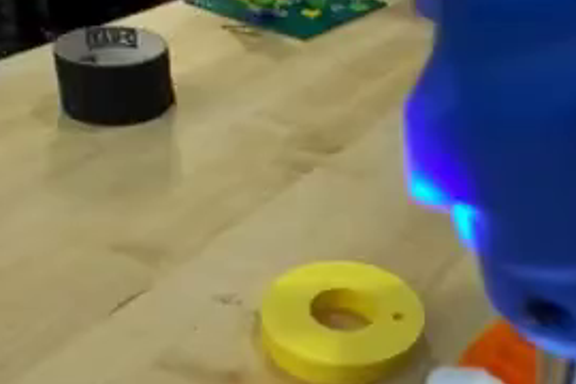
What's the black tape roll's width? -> 8.1 cm
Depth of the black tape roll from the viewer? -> 58.9 cm
